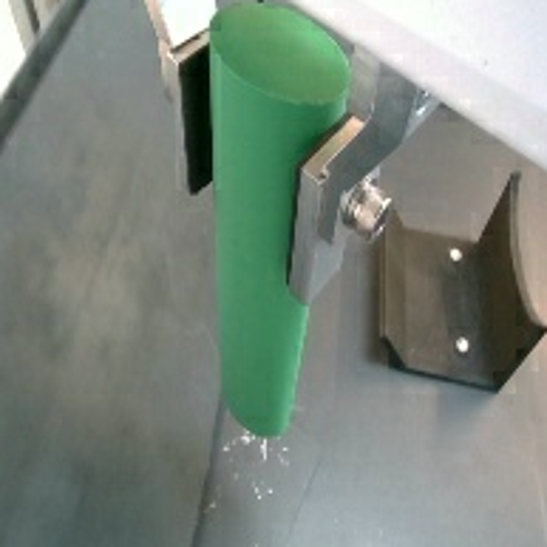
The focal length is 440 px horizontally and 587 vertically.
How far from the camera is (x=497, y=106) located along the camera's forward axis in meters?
0.072

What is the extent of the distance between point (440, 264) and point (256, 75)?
0.356 metres

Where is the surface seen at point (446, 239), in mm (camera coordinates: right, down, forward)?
(166, -24, 444)

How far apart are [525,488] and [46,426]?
0.340 metres

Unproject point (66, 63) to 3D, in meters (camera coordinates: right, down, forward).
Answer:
(-0.152, -0.116, 0.318)

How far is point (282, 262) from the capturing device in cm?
14.3

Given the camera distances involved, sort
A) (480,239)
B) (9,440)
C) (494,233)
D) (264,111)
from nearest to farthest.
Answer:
(264,111) < (9,440) < (494,233) < (480,239)

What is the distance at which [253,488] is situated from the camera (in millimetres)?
325

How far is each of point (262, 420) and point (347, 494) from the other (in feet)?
0.508

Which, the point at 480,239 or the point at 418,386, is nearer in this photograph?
the point at 418,386

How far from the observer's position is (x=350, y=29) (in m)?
0.081

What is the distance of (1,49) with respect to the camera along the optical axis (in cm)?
35.5

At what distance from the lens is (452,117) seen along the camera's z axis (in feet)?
1.787

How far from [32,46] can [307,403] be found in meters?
0.293

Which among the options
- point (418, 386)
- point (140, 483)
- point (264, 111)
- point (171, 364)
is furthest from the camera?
point (418, 386)

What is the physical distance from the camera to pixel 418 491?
1.096 feet

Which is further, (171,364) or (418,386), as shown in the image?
(418,386)

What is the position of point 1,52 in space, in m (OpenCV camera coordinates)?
(-0.227, -0.139, 0.355)

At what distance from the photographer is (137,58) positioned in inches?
14.67

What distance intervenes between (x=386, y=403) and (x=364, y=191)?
0.915ft

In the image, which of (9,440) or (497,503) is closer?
(9,440)

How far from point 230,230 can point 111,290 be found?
0.184m

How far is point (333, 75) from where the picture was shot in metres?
0.116
